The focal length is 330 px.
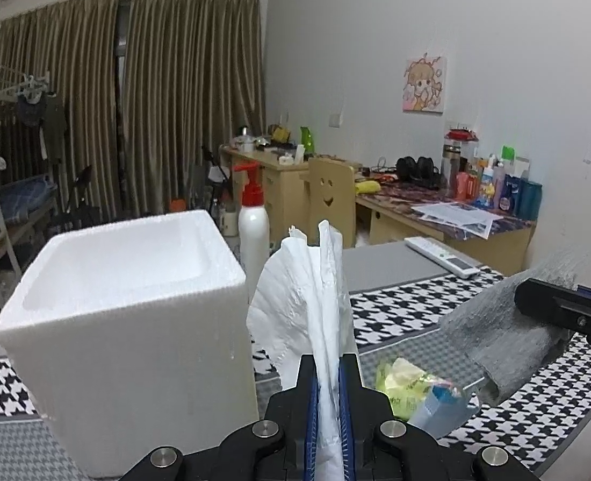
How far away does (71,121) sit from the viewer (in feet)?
7.93

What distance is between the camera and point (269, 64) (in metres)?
2.88

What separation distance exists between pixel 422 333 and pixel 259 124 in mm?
3135

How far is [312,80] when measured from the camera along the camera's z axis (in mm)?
2172

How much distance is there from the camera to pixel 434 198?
995mm

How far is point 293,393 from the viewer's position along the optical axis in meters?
0.08

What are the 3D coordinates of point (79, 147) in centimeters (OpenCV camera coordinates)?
(-202.9, -92.2, 253.5)

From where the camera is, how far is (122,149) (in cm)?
280.5

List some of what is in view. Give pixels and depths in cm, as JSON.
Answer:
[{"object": "yellow-green packet", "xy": [403, 380], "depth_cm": 23.7}, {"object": "houndstooth tablecloth", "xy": [411, 308], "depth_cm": 39.0}, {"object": "white paper tissue", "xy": [309, 313], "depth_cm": 10.2}, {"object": "white foam box", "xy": [126, 334], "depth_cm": 14.3}, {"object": "blue-capped tube", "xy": [443, 404], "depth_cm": 15.6}]

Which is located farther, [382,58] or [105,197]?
[105,197]

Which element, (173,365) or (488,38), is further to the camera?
(488,38)

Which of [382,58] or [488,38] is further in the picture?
[382,58]

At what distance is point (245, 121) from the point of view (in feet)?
10.21

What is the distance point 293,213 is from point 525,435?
1.53 m

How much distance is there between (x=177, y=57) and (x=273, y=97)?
1.03m

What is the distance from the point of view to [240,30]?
276.2 cm

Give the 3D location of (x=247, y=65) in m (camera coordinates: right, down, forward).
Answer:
(-0.496, -1.731, 2.924)

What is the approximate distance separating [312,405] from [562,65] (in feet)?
3.88
